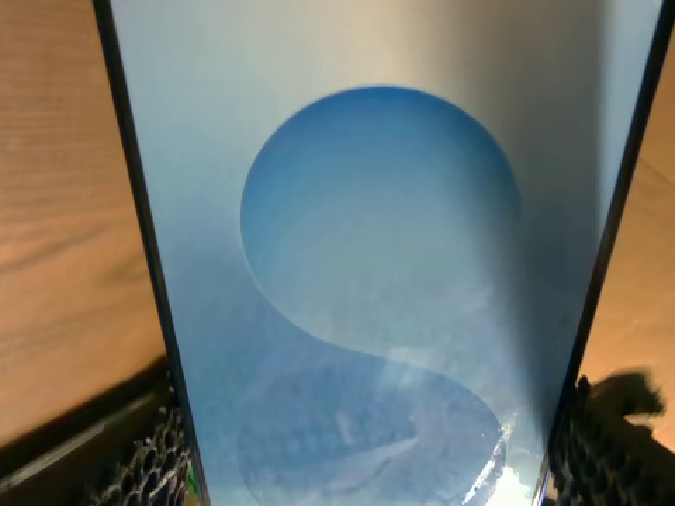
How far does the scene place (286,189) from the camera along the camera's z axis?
0.07m

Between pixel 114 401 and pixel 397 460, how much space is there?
0.40 meters

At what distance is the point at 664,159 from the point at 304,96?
84.5 cm

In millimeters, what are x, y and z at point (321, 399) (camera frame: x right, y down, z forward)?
(-3, 28, 87)

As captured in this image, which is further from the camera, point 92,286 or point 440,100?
point 92,286

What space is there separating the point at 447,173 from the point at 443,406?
0.05 meters

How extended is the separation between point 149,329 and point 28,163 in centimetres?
20.7

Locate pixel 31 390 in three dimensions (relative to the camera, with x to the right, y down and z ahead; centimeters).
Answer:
(-19.2, 8.7, 30.3)

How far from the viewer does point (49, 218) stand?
212mm

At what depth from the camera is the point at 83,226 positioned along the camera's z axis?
0.757 feet

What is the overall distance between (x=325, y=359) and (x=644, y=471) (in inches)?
2.16

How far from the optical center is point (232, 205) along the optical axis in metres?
0.07

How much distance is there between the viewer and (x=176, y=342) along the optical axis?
82mm

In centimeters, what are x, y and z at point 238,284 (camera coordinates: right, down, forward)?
(-1.6, 0.5, 7.8)

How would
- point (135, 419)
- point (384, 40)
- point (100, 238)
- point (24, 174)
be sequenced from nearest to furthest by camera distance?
point (384, 40)
point (135, 419)
point (24, 174)
point (100, 238)

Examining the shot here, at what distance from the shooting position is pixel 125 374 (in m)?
0.39

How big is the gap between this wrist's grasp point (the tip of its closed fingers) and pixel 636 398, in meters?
0.23

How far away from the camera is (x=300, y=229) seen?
7.4 centimetres

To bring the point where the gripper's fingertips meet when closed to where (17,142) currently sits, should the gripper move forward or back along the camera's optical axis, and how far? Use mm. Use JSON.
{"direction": "forward", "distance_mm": 79}

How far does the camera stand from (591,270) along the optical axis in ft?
0.24

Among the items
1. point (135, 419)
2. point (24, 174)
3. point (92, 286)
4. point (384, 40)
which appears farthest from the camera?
point (92, 286)

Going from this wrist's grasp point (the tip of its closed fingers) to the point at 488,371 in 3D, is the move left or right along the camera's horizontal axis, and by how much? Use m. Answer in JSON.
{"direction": "right", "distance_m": 0.021}

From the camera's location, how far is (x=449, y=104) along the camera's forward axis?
0.215ft

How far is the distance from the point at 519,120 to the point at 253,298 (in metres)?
0.05

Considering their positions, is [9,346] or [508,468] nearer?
[508,468]

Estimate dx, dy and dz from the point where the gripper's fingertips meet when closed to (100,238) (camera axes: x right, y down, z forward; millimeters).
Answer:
(-129, -42, 152)
